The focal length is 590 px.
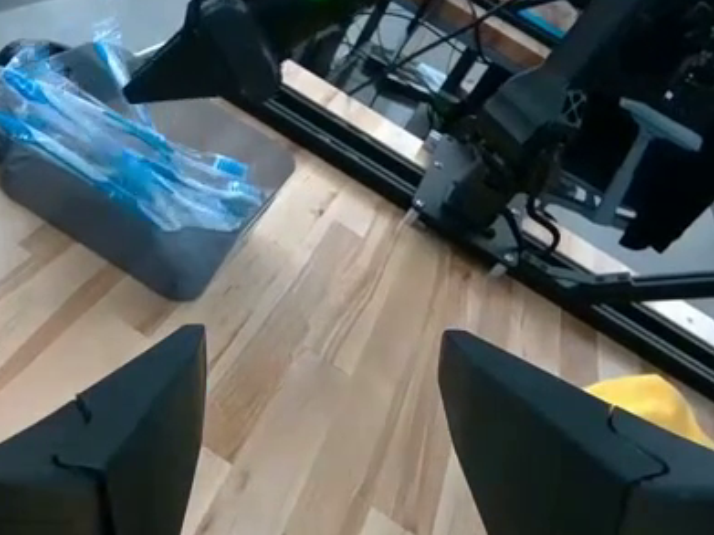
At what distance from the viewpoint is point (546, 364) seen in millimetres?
593

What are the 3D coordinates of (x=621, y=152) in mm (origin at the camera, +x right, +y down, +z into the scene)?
(827, -365, 1998)

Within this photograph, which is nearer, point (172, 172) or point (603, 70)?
point (172, 172)

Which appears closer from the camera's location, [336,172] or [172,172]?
[172,172]

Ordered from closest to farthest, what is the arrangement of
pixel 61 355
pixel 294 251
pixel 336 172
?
pixel 61 355 < pixel 294 251 < pixel 336 172

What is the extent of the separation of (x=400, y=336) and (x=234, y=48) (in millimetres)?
298

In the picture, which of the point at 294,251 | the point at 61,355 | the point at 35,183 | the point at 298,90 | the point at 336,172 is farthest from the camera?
the point at 298,90

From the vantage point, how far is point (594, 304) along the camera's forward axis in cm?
67.4

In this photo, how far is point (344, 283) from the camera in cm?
52.8

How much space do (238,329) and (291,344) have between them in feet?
0.140

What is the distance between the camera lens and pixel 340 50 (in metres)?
2.632

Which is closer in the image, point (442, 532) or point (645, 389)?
point (442, 532)

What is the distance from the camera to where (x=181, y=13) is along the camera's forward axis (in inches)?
112.77

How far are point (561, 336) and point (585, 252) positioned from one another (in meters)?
0.196

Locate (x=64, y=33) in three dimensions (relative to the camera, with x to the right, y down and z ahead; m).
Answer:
(-1.174, -0.945, 2.224)

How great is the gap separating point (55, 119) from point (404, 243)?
36.3 centimetres

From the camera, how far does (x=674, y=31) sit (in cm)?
163.7

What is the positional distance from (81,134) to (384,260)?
12.16 inches

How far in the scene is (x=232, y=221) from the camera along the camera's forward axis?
398 millimetres

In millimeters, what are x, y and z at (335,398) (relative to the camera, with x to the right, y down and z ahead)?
(-17, 95, 432)

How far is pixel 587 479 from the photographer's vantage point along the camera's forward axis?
69mm

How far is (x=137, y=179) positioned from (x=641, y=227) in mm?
2024

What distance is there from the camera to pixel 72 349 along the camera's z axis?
1.147 ft
